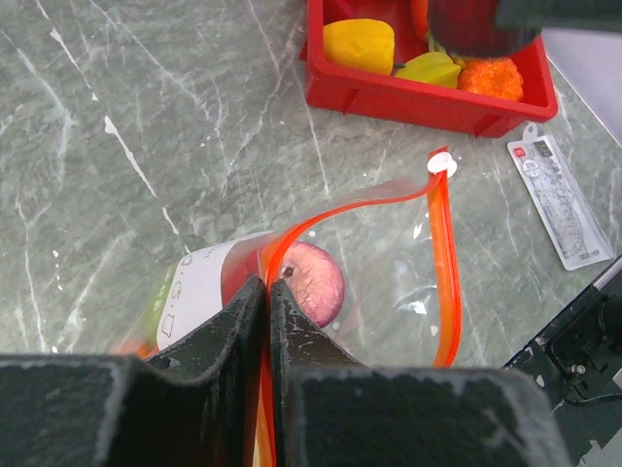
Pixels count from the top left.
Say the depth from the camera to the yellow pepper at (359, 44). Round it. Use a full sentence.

In camera coordinates, the yellow pepper at (359, 44) has a depth of 45 cm.

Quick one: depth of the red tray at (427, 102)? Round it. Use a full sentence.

The distance from the camera to the red tray at (427, 102) is 47 cm.

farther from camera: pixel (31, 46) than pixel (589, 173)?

no

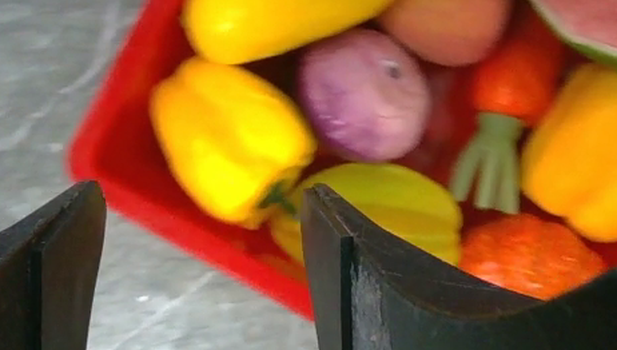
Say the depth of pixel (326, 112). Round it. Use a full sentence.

In camera coordinates, pixel (326, 112) has a depth of 29 cm.

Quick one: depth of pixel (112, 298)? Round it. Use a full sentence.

The distance from the camera to pixel (112, 298) is 35 cm.

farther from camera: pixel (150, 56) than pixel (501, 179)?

no

